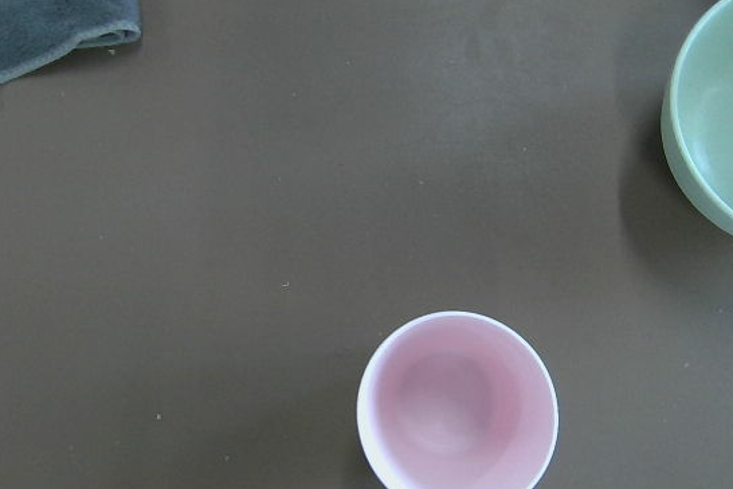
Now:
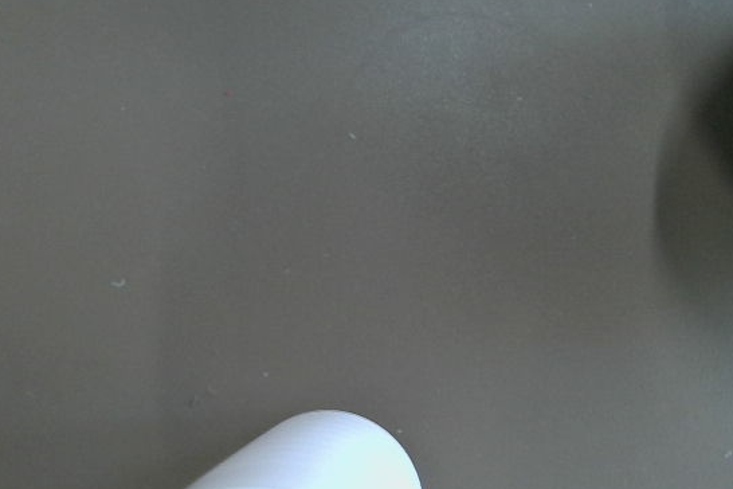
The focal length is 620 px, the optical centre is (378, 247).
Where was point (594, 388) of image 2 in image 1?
[591, 328]
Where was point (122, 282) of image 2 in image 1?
[288, 283]
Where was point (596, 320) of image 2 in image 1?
[588, 284]
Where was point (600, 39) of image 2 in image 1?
[573, 107]
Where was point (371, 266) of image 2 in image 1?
[439, 261]
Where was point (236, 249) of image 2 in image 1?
[355, 257]
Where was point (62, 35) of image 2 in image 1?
[240, 138]
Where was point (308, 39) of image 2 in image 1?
[388, 126]
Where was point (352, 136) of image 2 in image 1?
[421, 182]
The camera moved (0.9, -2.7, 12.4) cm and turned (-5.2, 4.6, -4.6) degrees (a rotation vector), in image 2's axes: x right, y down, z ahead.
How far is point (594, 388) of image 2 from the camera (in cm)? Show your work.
In image 1: (591, 328)
Lens distortion: small
Without the rotation = (591, 328) rotated by (5.2, -4.6, 4.6) degrees = (531, 284)
Shift in y = 284 - 388 = -104 px
Pixels from centre = 284 - 247 = 37 px
Depth = (focal length * move down - pixels from centre * move ahead) / shift = (620 * (-2.7) - 37 * 12.4) / (-104) = (-1674 - 458.8) / (-104) = -2132.8 / (-104) = 20.5 cm
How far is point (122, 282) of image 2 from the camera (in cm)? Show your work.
In image 1: (288, 283)
Lens distortion: small
Without the rotation = (288, 283) rotated by (5.2, -4.6, 4.6) degrees = (236, 217)
Shift in x = 236 - 122 = 114 px
Pixels from centre = 236 - 378 = -142 px
Depth = (focal length * move right - pixels from centre * move ahead) / shift = (620 * 0.9 - (-142) * 12.4) / 114 = (558 - (-1760.8)) / 114 = 2318.8 / 114 = 20.3 cm
